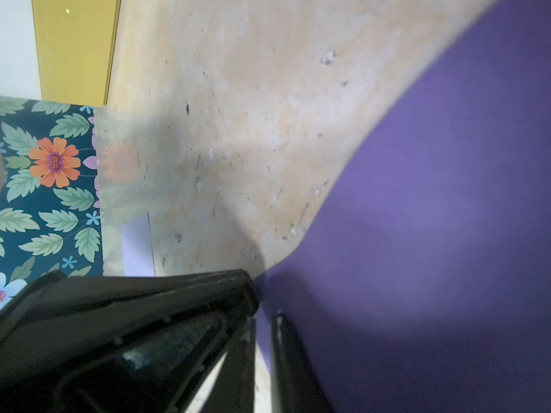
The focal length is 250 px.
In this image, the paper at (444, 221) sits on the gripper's right.
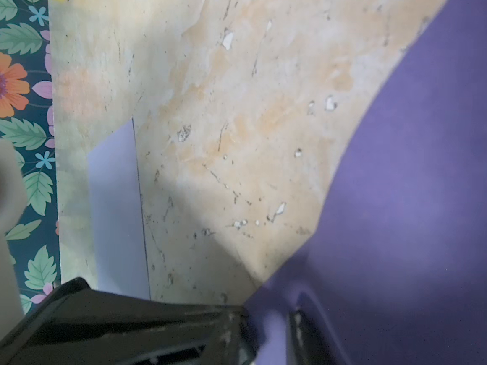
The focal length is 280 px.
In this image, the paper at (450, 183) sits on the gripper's right.
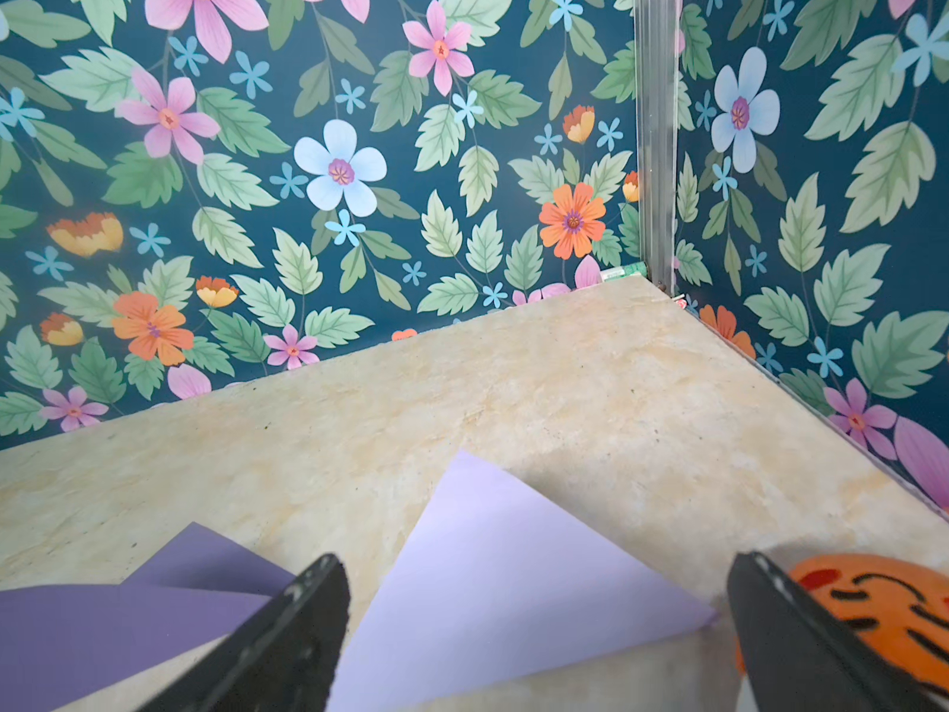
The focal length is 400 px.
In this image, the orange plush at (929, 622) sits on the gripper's right.
